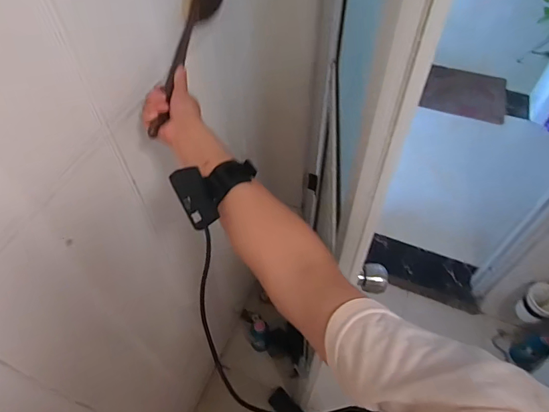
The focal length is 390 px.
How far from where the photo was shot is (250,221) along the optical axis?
43.0cm

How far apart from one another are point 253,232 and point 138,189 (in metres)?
0.310

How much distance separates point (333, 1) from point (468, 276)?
1.276 metres

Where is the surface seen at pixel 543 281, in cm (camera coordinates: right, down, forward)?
(89.0, 24.6, 134.9)

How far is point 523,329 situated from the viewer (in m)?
1.524

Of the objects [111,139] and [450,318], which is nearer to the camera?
[111,139]

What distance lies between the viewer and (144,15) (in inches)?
21.33

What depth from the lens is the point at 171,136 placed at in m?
0.503

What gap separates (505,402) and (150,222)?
62.1cm

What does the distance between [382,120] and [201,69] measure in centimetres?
51.6

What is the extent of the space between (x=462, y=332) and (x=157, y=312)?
1.185 metres

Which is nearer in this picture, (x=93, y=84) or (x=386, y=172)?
(x=386, y=172)

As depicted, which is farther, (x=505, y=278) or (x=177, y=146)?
(x=505, y=278)

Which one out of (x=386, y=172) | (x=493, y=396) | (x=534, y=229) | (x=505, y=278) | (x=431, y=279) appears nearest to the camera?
(x=493, y=396)

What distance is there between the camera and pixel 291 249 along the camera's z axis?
414 millimetres

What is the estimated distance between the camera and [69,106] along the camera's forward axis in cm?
46.3

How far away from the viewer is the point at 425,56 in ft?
0.925

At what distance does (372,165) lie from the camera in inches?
15.08

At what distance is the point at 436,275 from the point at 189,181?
151.7 cm

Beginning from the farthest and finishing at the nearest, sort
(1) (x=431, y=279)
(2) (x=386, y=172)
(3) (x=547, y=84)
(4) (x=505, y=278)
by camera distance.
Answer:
1. (3) (x=547, y=84)
2. (1) (x=431, y=279)
3. (4) (x=505, y=278)
4. (2) (x=386, y=172)

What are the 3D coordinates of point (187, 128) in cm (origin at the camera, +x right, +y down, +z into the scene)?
(-11.4, -10.1, 49.9)

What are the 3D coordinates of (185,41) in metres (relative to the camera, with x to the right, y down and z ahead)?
(-0.136, -0.250, 0.579)

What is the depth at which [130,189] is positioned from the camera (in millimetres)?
634
